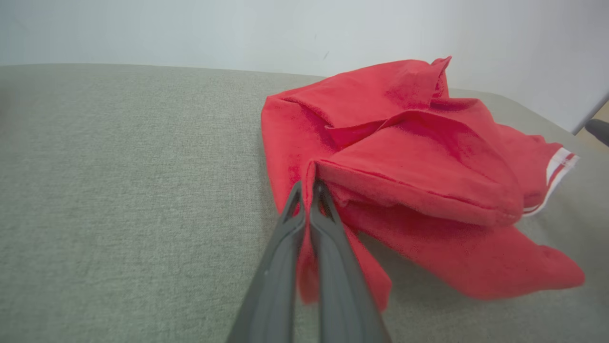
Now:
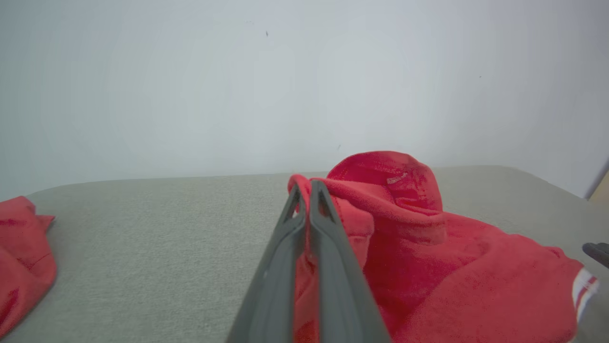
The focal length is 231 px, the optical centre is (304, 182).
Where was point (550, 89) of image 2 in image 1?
[552, 21]
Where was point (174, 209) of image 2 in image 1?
[129, 84]
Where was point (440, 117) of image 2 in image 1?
[436, 35]
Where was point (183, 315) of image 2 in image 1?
[133, 168]
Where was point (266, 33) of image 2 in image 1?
out of view
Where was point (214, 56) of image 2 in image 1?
out of view
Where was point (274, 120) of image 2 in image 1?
[252, 11]
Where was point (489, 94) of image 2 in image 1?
[491, 15]
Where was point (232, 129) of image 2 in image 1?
[201, 18]
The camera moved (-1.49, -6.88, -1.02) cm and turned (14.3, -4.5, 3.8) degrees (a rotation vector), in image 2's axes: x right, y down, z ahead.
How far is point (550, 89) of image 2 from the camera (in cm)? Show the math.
In image 1: (552, 21)
Lens distortion: too large to triangulate
Depth: about 66.0 cm
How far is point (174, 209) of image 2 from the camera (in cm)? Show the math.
In image 1: (129, 84)
Lens distortion: too large to triangulate
Depth: about 30.8 cm
